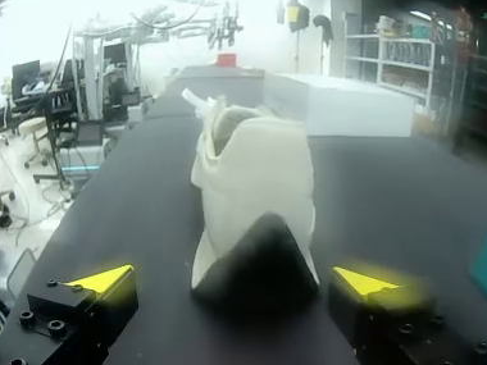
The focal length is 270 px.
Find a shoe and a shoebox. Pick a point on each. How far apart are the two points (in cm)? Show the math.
Shoe: at (251, 170), depth ≈ 14.0 cm
Shoebox: at (335, 106), depth ≈ 50.8 cm
Gap across the image ≈ 23.3 cm
Depth gap = 50.8 − 14.0 = 36.8 cm
Straight-line distance = √(gap across the image² + depth gap²) = √(23.3² + 36.8²) = 43.6 cm
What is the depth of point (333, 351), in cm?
13.1
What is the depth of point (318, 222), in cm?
26.0
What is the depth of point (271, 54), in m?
4.467
